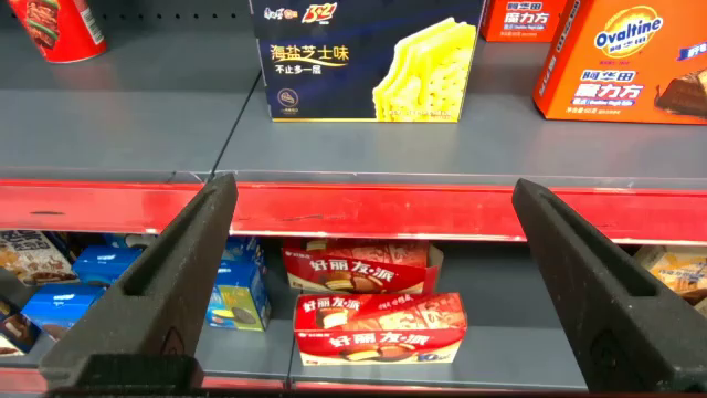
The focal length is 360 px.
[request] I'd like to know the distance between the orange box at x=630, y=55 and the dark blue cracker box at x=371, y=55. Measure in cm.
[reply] 19.8
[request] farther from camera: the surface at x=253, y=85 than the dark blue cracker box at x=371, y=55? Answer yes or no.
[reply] Yes
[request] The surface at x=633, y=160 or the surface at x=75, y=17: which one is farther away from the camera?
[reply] surface at x=75, y=17
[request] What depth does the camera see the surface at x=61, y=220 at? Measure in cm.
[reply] 28.4
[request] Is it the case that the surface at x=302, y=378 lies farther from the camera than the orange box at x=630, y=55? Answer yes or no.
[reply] Yes
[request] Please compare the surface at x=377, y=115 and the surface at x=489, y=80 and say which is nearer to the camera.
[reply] surface at x=377, y=115
